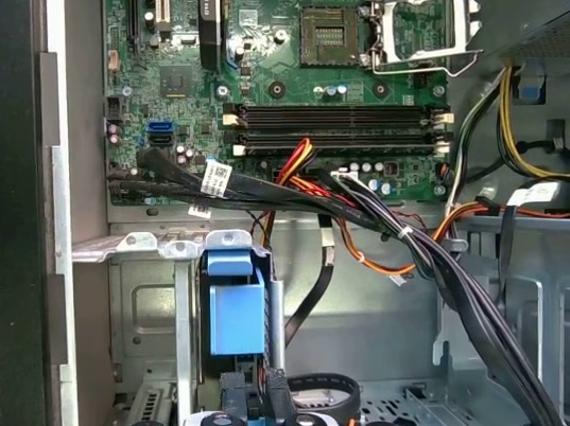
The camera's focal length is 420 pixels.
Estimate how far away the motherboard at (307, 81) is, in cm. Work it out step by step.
Actual size ≈ 24.3 cm
Edges: (105, 81), (446, 81)
Size in the image = 446 - 105 = 341 px
Distance = focal length * actual size / size in the image = 420 * 24.3 / 341 = 29.9 cm
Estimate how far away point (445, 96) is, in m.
0.303
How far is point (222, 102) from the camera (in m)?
0.296
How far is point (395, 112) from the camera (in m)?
0.296
